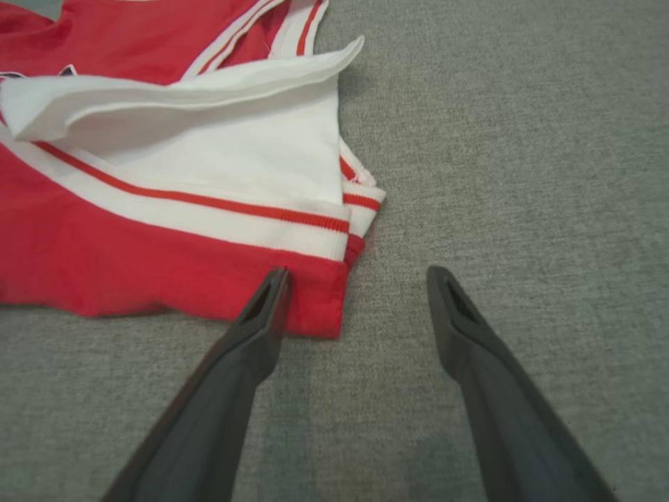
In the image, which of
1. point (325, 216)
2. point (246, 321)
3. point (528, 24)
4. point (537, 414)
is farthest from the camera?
point (528, 24)

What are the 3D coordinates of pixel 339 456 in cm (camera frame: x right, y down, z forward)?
(0.1, 5.6, 9.4)

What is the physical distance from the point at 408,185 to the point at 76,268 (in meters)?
0.122

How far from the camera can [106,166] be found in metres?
0.133

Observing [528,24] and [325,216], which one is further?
[528,24]

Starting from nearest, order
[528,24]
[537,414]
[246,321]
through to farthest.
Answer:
[537,414] < [246,321] < [528,24]

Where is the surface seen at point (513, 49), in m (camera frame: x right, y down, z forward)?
(0.080, -0.090, 0.147)

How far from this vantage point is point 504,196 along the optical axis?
4.57 inches

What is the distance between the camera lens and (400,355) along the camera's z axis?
10.1 centimetres

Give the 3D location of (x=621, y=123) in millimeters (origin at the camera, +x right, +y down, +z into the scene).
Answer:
(108, -48, 123)

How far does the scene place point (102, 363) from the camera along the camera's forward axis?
0.112 metres

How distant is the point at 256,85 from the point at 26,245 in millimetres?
105

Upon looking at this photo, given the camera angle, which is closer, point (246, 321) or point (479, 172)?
point (246, 321)

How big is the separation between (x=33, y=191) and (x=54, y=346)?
0.061 m

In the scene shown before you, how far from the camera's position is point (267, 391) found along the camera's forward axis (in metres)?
0.102

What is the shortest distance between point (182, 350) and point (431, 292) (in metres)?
0.079

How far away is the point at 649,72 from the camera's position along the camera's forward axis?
0.434 ft

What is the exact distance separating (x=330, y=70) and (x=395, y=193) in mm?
61

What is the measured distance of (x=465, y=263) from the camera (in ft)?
0.355

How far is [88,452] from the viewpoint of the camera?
10.2cm

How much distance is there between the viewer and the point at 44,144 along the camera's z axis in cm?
13.5

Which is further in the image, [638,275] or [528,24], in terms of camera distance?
[528,24]
